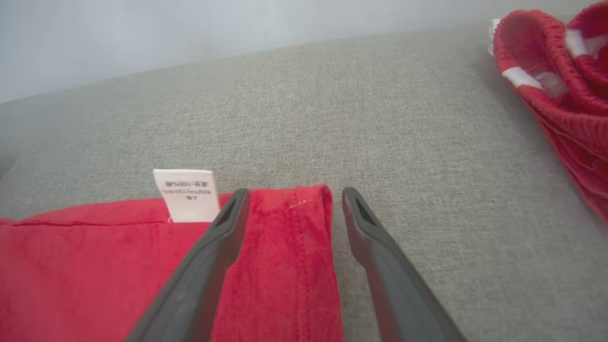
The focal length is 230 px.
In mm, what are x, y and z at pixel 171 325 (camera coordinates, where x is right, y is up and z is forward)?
(-32, -38, 56)

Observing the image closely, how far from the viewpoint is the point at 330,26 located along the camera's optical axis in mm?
310

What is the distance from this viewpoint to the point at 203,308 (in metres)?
0.06

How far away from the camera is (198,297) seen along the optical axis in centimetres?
6.4

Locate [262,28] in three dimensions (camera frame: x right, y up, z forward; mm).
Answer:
(-55, 195, 317)

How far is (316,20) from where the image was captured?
0.995ft

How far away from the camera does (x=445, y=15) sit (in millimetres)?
284

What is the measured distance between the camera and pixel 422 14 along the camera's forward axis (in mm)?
287

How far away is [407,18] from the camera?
29.3 centimetres

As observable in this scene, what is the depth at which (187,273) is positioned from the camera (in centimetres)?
6.7

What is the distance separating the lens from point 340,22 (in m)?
0.30
